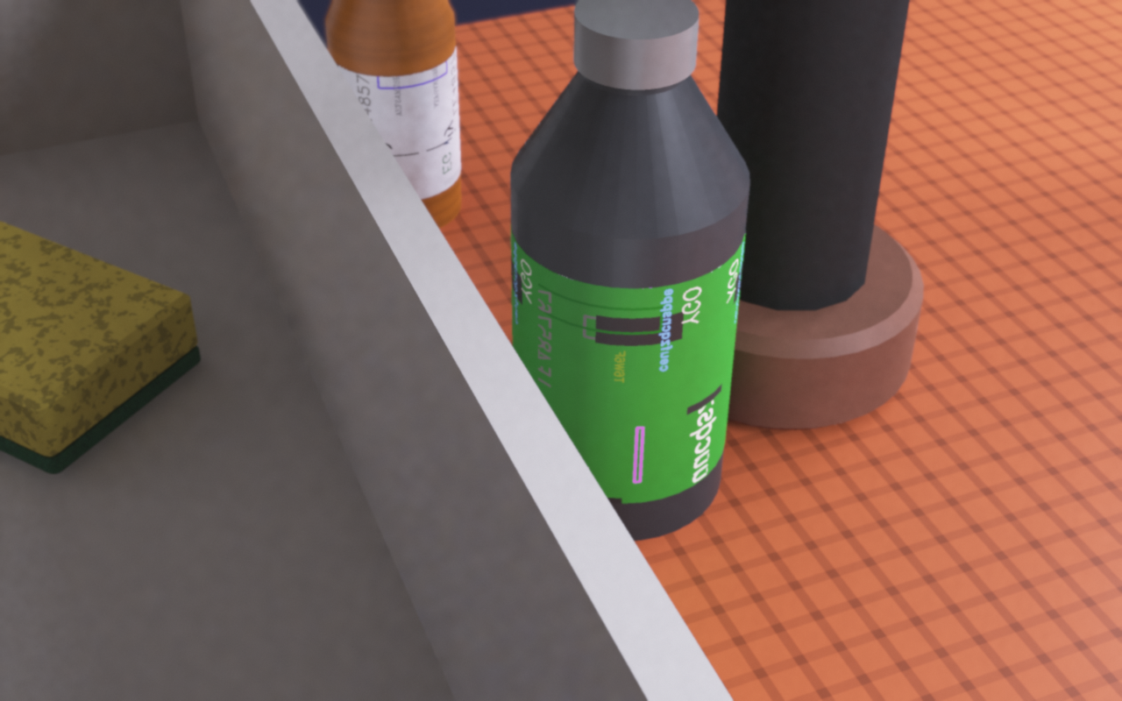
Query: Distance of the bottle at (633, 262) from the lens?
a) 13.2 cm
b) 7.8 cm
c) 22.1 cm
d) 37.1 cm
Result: d)
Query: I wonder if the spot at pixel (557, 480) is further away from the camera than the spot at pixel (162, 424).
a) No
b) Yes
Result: a)
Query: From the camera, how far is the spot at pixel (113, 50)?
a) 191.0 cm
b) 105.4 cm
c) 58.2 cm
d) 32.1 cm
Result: c)
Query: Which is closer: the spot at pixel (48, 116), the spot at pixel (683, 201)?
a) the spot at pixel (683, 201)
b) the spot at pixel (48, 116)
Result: a)
